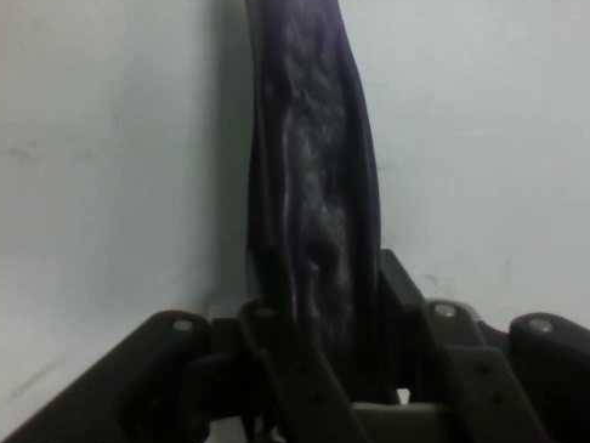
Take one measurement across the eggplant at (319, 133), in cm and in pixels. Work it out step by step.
Actual size ≈ 2.7 cm
Endpoints: (253, 136), (369, 132)
Apparent size = √((369 − 253)² + (136 − 132)²) = 116 px
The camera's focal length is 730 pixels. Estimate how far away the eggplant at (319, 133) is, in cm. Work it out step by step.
Distance = focal length × actual size / apparent size = 730 × 2.7 / 116 = 17.0 cm
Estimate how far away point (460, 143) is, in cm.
24.1
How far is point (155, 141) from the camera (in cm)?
23.5
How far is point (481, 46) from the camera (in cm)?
24.5
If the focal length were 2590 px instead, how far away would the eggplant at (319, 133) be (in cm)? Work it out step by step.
Distance = focal length × actual size / apparent size = 2590 × 2.7 / 116 = 60.3 cm
